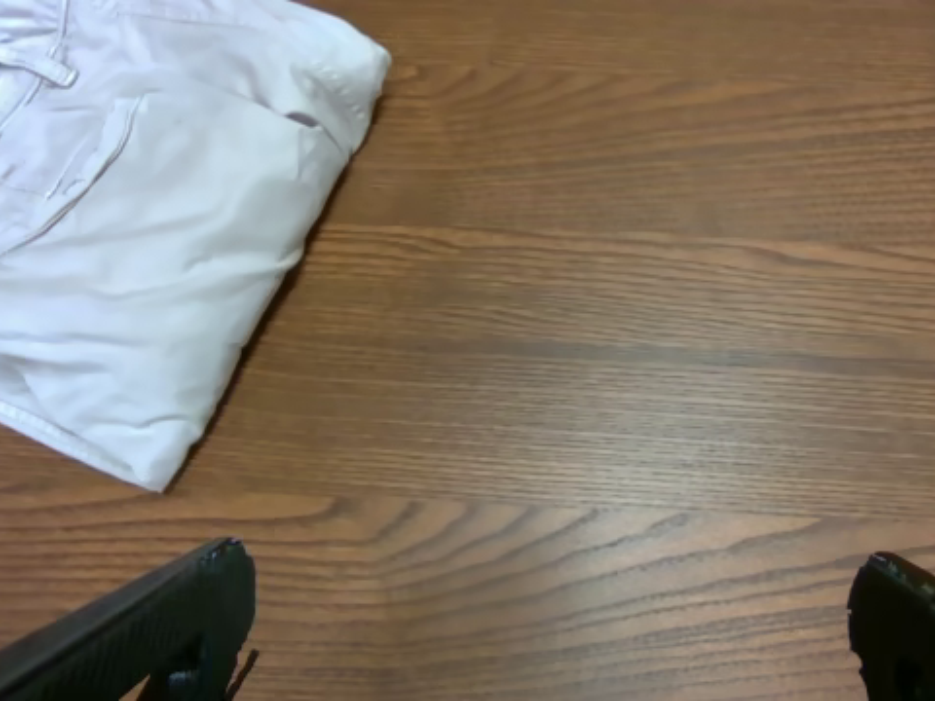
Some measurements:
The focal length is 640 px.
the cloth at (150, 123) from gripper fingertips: 0.366m
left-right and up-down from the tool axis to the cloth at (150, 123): left by 0.221m, then up by 0.034m
